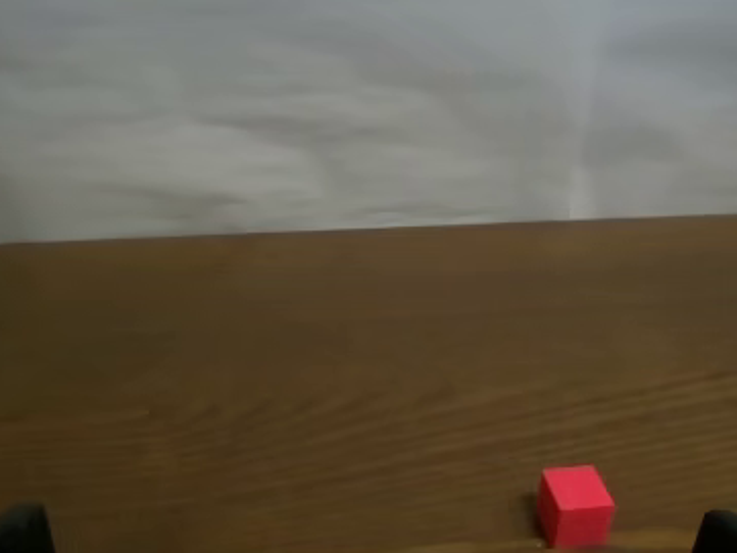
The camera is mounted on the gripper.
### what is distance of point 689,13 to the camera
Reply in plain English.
I'd estimate 589 mm.

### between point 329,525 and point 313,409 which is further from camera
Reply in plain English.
That would be point 313,409.

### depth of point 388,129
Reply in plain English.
Roughly 612 mm.

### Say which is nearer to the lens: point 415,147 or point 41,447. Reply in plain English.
Going with point 41,447.

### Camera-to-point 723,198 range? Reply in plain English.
677 mm or so.

